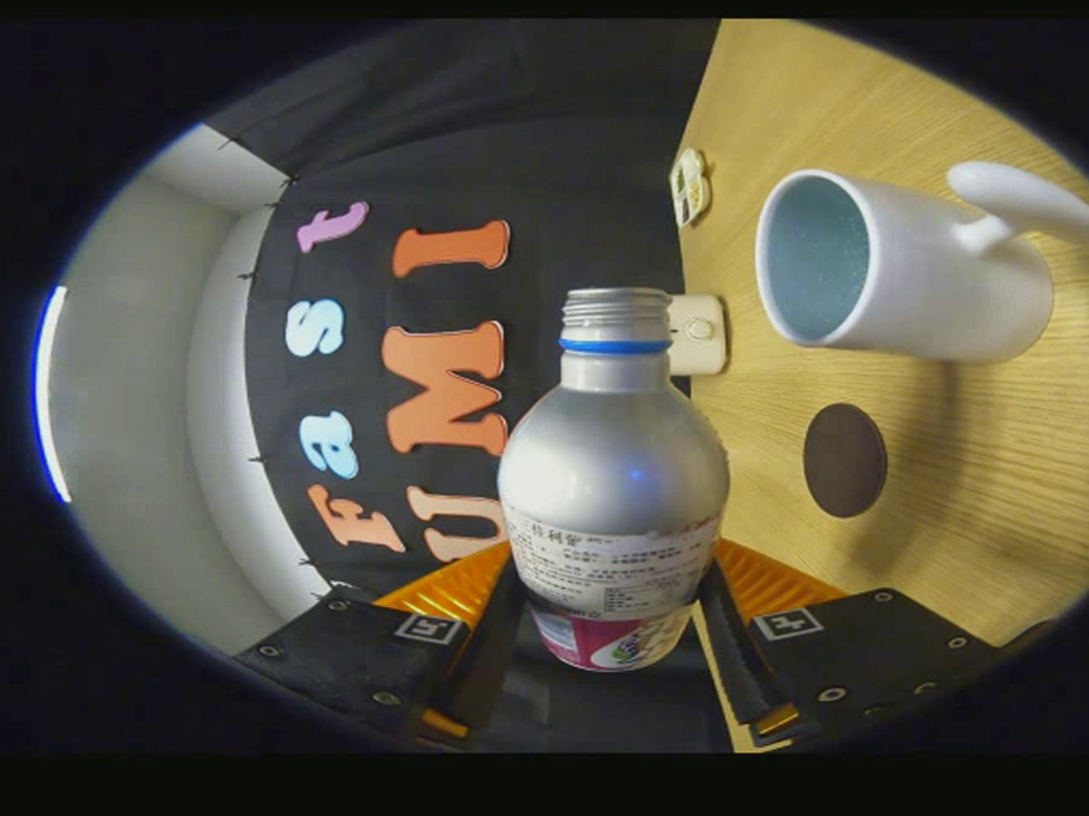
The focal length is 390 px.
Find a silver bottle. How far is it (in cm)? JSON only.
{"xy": [611, 471], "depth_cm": 8.6}
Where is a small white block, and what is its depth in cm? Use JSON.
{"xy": [699, 334], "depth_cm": 43.2}
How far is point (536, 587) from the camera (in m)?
0.10
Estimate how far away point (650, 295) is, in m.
0.09
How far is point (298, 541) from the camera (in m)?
0.93
